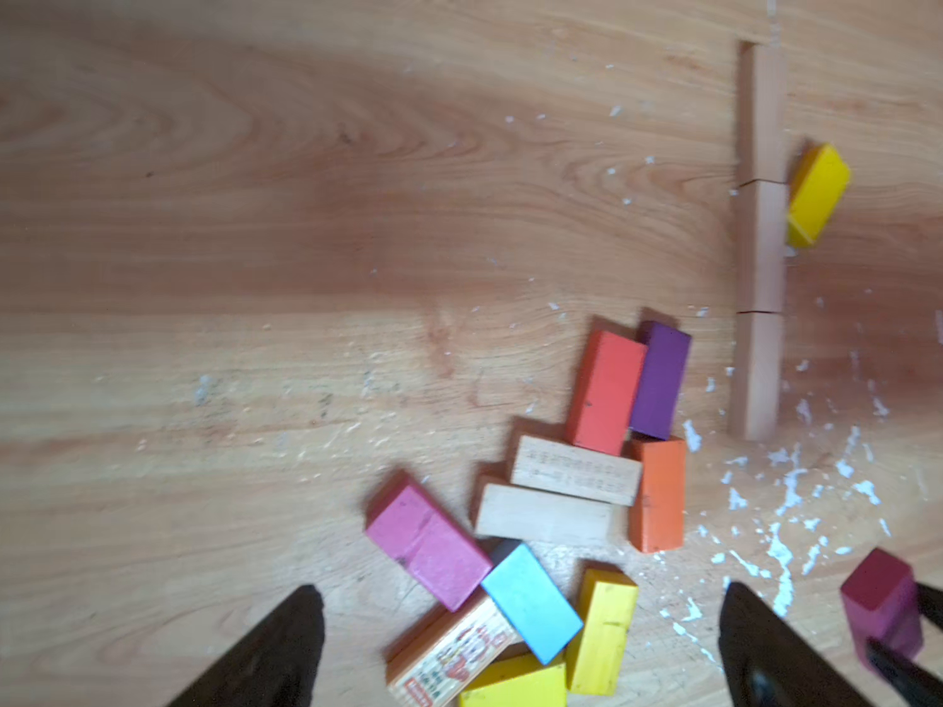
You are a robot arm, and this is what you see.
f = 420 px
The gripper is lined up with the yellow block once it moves 19 cm right and 6 cm up.
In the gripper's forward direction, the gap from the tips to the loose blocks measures 10 cm.
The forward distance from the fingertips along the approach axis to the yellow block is 23 cm.
